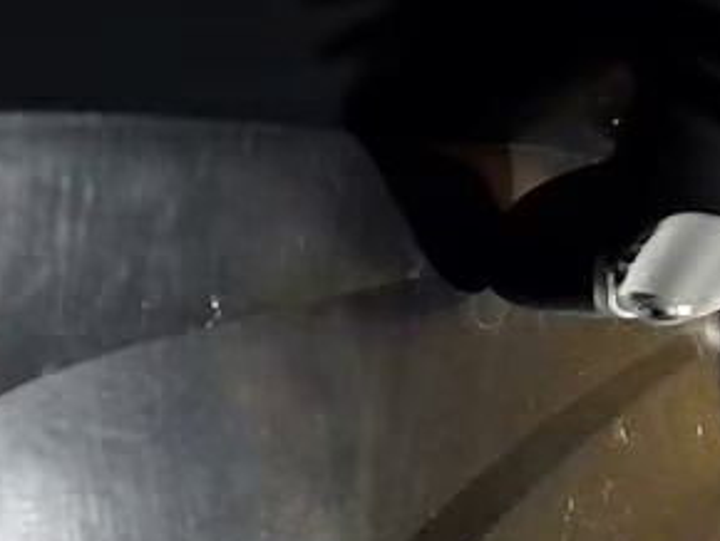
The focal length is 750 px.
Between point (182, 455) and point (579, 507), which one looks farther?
point (579, 507)

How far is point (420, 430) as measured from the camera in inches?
3.58

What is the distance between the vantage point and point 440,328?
9.5 cm

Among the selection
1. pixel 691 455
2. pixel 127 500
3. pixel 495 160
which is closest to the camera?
pixel 127 500

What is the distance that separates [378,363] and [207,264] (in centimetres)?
2.5

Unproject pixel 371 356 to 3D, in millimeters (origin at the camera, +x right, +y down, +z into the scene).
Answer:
(1, 10, 87)

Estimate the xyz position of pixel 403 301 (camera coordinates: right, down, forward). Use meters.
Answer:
(0.005, 0.004, 0.091)

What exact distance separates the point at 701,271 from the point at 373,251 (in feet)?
0.110

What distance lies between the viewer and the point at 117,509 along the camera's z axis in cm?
6.5

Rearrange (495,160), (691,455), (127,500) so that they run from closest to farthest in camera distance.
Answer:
(127,500)
(495,160)
(691,455)

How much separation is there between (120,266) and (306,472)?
1.17 inches

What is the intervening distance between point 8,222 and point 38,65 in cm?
1.3

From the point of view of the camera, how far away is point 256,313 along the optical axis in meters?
0.079

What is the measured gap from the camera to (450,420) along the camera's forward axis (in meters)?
0.095

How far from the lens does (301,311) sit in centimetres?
8.2

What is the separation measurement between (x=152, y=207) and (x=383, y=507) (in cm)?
4.3

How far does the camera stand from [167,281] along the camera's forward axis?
7.2 cm

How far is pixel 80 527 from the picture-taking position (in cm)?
6.3

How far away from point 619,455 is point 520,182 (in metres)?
0.053

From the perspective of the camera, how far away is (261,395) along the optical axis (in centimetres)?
7.8

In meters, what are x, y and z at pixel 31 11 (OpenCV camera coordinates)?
(-0.025, -0.020, 0.059)

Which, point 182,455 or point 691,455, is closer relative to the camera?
point 182,455

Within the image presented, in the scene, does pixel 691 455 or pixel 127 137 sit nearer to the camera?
pixel 127 137
